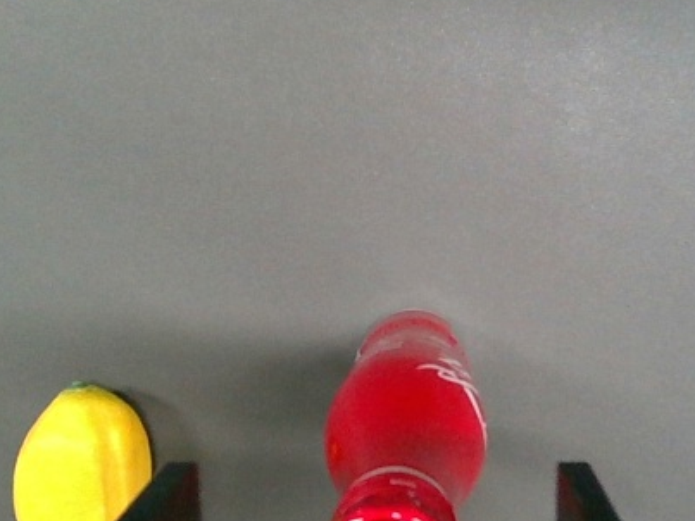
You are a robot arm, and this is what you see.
Find the coke bottle. Give the pixel, then the depth in meters. (Use "absent" if it's out of view.) -> (x=406, y=463), 0.150 m
